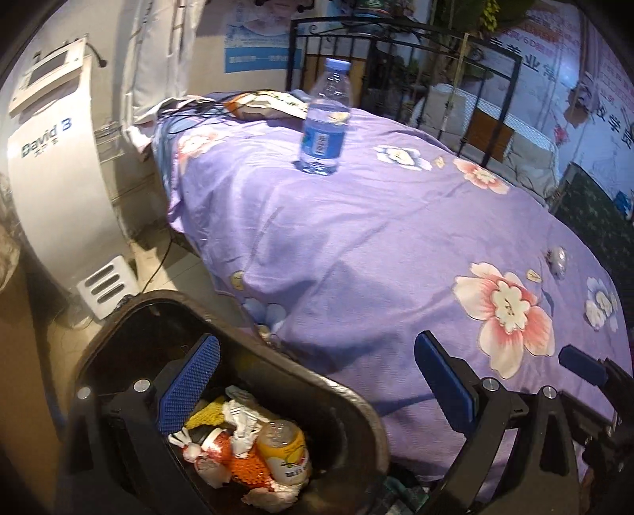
1. i need the depth for the purple bedspread near <356, 237>
Round it.
25 cm
2. Looking at this photo, what's the depth of the yellow can near <285, 447>? Round it.
23 cm
3. In this picture, how far from the camera is the dark trash bin near <348, 400>? Round it.
18 cm
